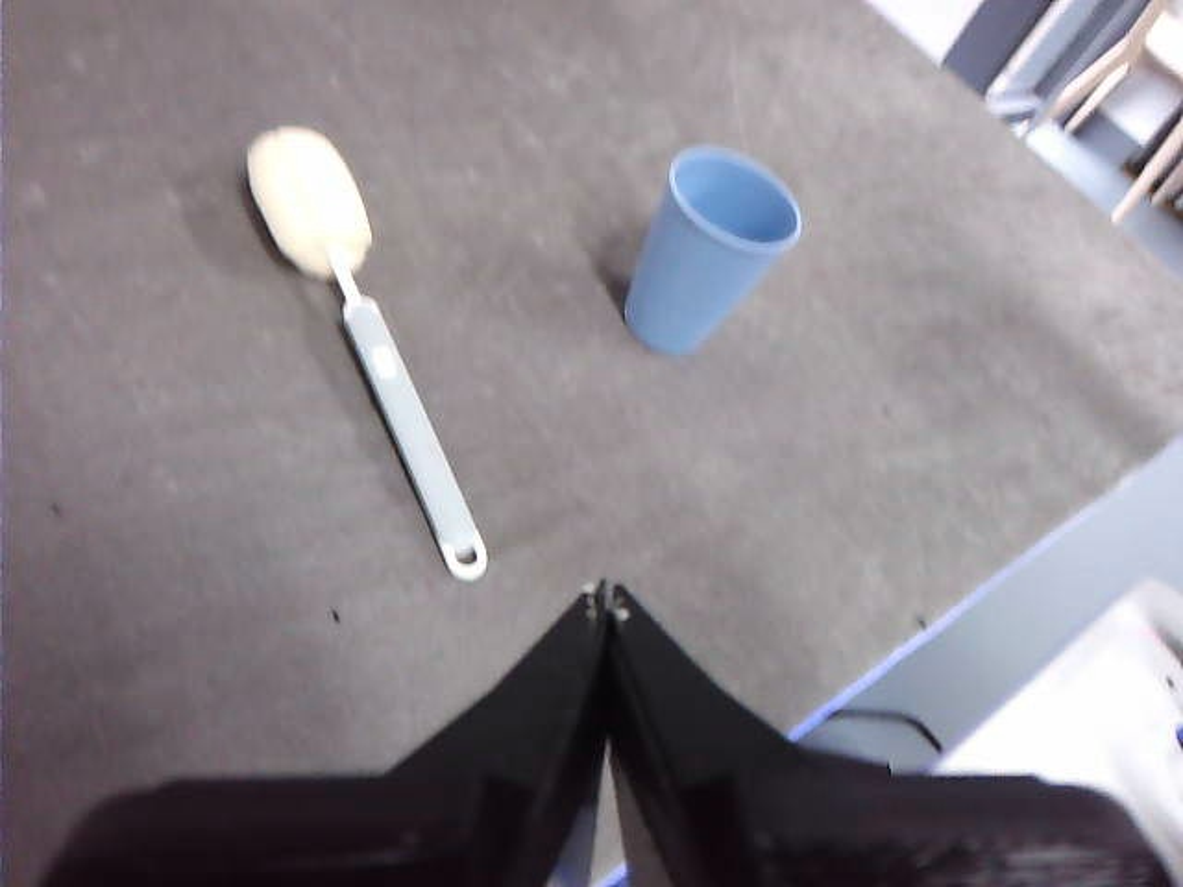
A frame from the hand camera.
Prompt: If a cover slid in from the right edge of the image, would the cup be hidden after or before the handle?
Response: Before

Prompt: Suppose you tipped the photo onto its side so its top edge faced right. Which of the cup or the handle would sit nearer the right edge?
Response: The cup

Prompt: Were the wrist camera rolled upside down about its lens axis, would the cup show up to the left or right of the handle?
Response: Left

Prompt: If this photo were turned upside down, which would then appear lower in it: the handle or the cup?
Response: The cup

